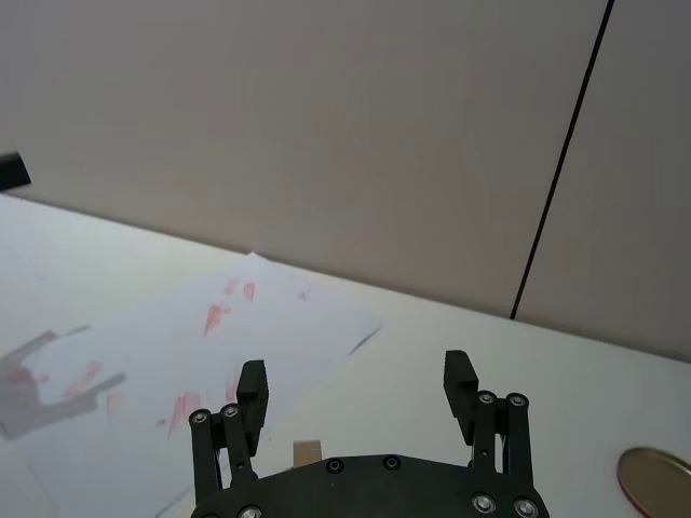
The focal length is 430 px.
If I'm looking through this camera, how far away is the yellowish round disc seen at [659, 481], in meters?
0.328 m

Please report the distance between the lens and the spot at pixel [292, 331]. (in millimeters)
443 mm

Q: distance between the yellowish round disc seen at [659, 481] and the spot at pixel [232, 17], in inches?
22.9 in

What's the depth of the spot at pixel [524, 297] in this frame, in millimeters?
481 mm

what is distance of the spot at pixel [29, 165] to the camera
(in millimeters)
621 mm

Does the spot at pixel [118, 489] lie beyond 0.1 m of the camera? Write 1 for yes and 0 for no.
1

